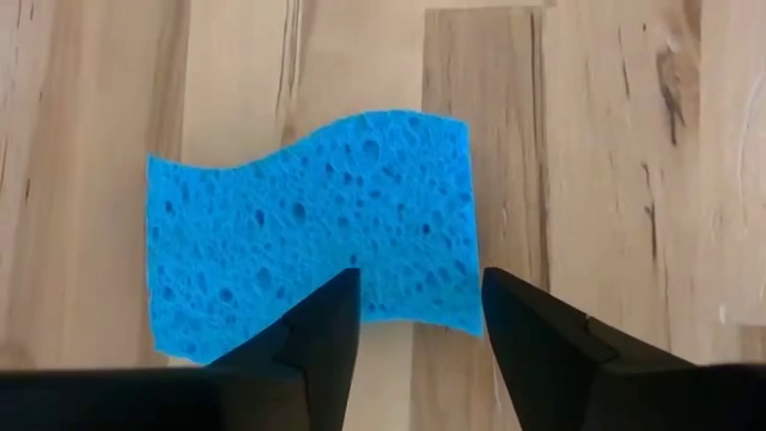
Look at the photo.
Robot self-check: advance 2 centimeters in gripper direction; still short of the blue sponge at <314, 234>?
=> Nope
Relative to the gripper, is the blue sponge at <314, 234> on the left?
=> Yep
